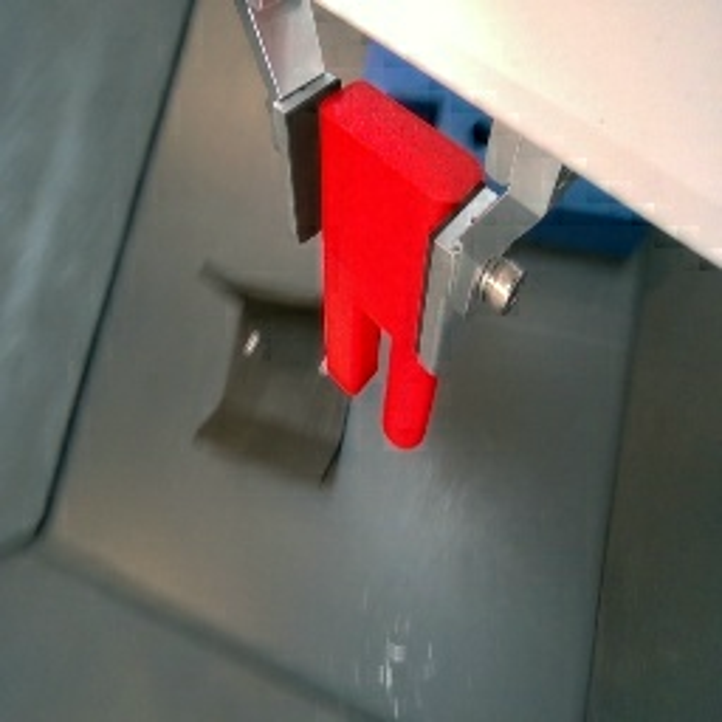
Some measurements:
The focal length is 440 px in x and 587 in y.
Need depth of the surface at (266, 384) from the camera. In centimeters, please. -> 39.6 cm
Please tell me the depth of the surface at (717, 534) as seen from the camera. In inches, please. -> 9.8 in
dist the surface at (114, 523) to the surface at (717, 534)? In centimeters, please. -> 47.4 cm
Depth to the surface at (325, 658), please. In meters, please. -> 0.348 m
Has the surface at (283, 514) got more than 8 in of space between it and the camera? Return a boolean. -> True
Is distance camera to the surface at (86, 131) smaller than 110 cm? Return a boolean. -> True
